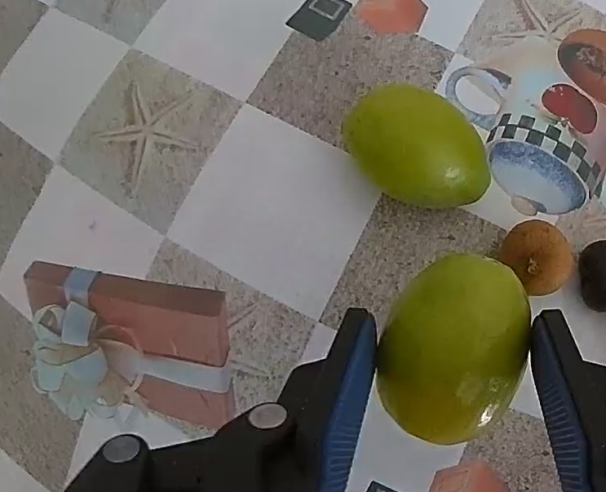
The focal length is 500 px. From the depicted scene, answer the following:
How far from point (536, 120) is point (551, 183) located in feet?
0.092

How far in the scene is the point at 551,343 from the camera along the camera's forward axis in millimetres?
91

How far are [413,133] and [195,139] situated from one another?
0.090m

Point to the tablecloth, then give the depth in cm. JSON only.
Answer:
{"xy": [244, 203], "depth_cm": 19.0}

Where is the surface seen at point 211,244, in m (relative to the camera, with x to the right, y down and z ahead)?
(-0.035, 0.000, 0.188)

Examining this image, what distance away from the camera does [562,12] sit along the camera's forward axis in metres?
0.190

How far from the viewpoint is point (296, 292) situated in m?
0.181

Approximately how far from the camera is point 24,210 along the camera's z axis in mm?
199

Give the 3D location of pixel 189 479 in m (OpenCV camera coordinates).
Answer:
(-0.021, 0.039, 0.077)

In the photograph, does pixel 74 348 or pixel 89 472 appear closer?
pixel 89 472

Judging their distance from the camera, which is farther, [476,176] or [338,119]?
[338,119]

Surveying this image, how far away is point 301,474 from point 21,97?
22.0 cm

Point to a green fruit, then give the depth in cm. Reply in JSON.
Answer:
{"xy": [453, 347], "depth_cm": 10.5}

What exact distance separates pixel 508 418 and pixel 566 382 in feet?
0.315

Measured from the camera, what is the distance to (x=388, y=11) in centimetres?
19.8

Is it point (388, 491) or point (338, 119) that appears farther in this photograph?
point (338, 119)

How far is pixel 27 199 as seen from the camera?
20.0cm

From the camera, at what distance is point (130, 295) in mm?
187

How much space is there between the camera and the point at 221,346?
7.09 inches
